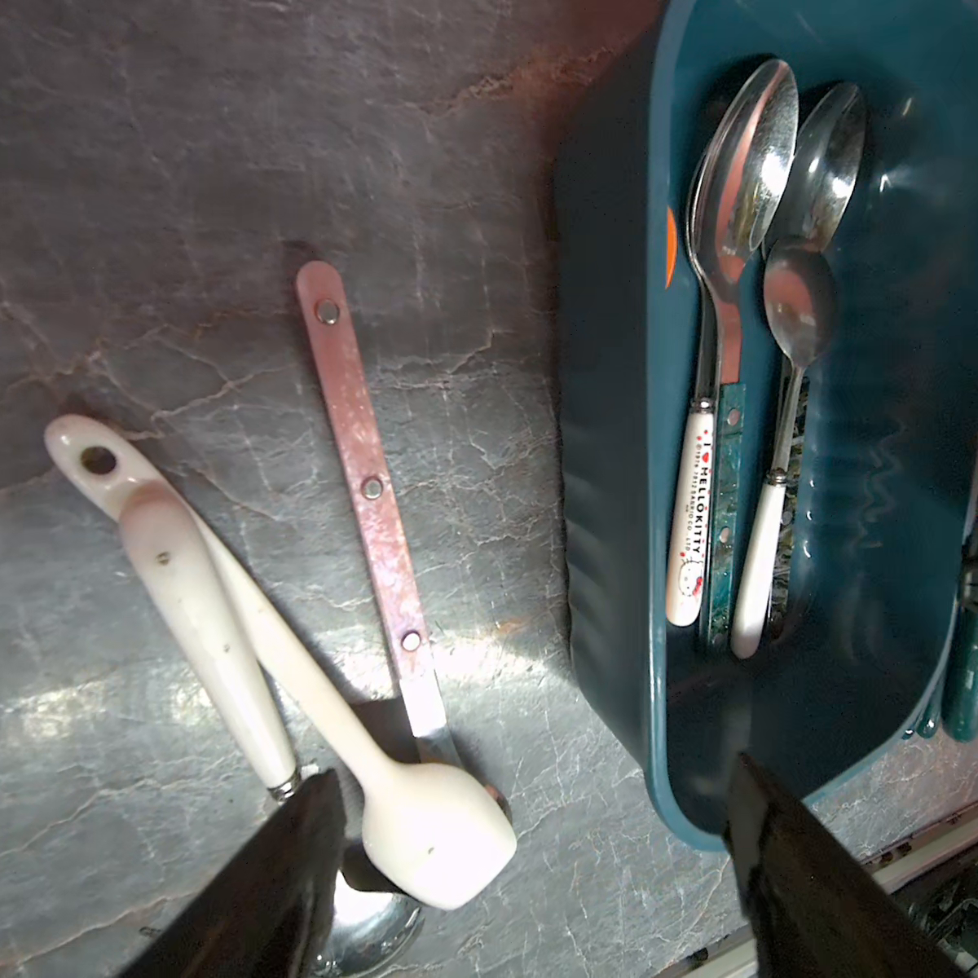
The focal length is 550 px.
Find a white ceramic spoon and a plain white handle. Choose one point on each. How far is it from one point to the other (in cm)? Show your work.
White ceramic spoon: pixel (438, 837), depth ≈ 16.8 cm
Plain white handle: pixel (753, 596), depth ≈ 24.3 cm
Difference in the image plane ≈ 13.7 cm
Depth difference = 24.3 − 16.8 = 7.5 cm
Straight-line distance = √(difference in the image plane² + depth difference²) = √(13.7² + 7.5²) = 15.6 cm
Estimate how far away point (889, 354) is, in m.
0.23
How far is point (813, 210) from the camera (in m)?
0.22
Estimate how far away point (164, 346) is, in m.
0.14
